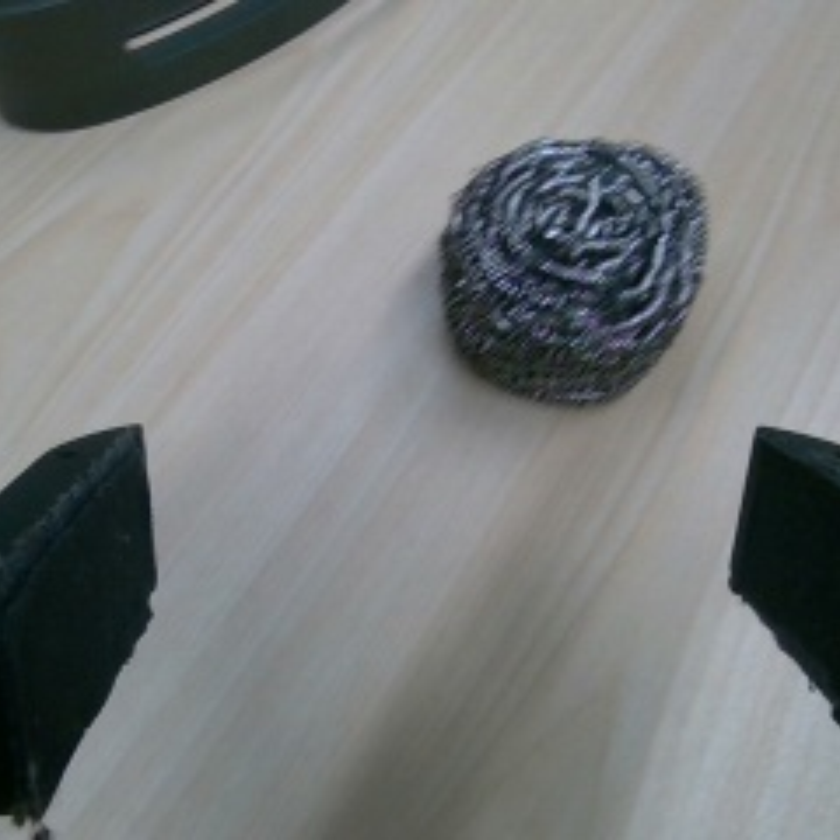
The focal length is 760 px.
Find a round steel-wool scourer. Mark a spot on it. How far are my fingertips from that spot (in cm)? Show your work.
Where the fingertips would meet: at (442, 470), depth ≈ 11.4 cm
Round steel-wool scourer: at (575, 232), depth ≈ 15.6 cm
Ahead = object depth - fingertip depth = 15.6 - 11.4 = 4.2 cm
Right of the fingertips ≈ 3.1 cm
Down from the fingertips ≈ -4.6 cm
Distance = √(ahead² + right² + down²) = √(4.2² + 3.1² + (-4.6)²) = 7.0 cm
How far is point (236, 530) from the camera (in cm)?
17.7
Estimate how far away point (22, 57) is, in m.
0.214
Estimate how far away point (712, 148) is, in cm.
21.5
